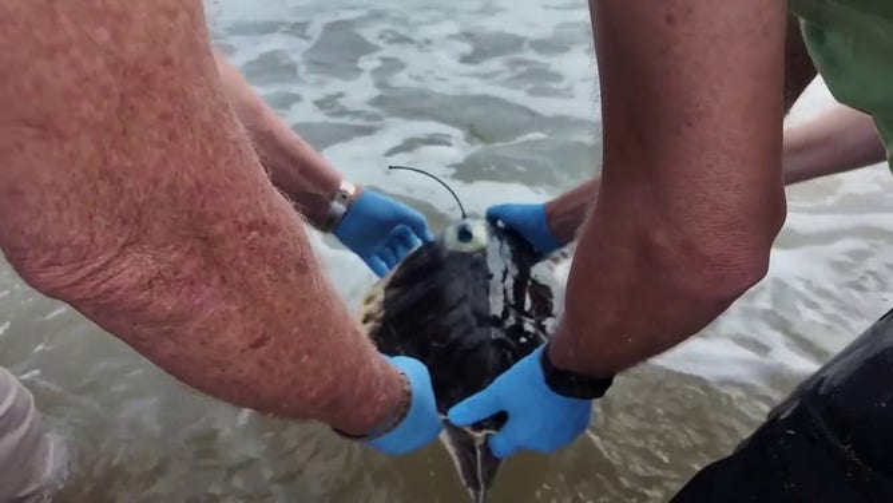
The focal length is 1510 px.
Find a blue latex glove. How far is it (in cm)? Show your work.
Pixel: (526, 411)
Edges: (451, 408), (588, 418)
Apparent size = √((588 - 451)² + (418 - 408)²) = 137 px
Physical size ≈ 15.1 cm
Depth = focal length × physical size / apparent size = 1510 × 15.1 / 137 = 166.4 cm
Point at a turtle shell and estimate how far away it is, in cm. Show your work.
Pixel: (463, 308)
Edges: (385, 353), (535, 260)
Apparent size = √((535 - 385)² + (353 - 260)²) = 176 px
Physical size ≈ 21.6 cm
Depth = focal length × physical size / apparent size = 1510 × 21.6 / 176 = 185.3 cm
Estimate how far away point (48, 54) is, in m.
1.11
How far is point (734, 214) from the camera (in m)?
1.33
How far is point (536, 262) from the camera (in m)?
1.97
